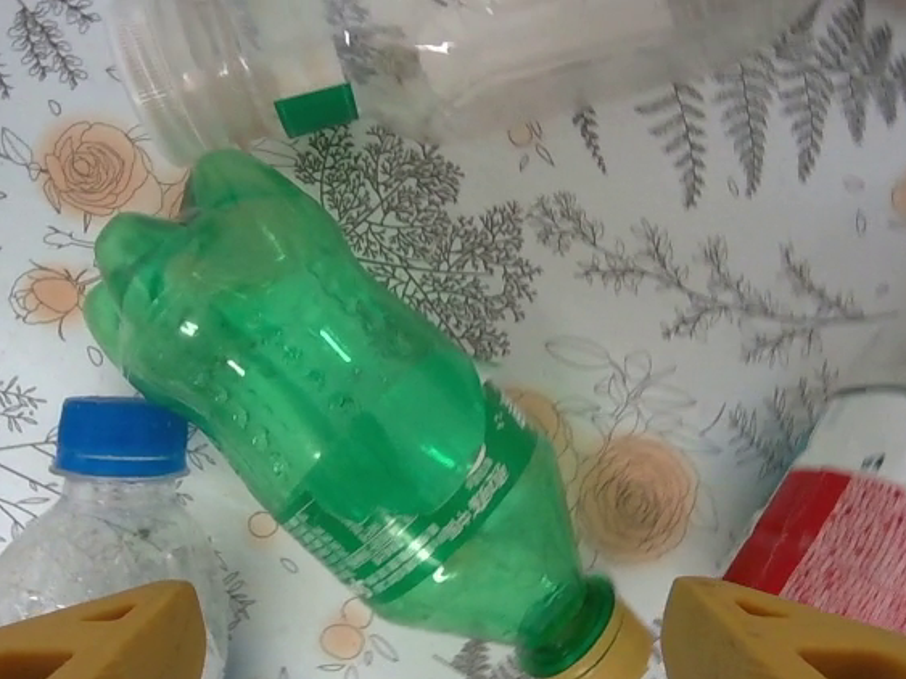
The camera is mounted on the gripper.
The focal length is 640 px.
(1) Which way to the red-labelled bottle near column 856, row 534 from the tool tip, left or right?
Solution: right
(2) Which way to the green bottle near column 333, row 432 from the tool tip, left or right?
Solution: left
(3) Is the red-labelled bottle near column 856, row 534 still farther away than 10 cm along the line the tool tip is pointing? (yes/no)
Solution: no
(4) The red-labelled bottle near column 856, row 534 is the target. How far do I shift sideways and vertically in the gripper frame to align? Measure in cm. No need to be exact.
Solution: 10 right; 2 down
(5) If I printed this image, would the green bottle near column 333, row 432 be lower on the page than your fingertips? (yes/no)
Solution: no
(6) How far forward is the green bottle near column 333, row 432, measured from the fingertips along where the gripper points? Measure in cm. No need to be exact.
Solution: 4
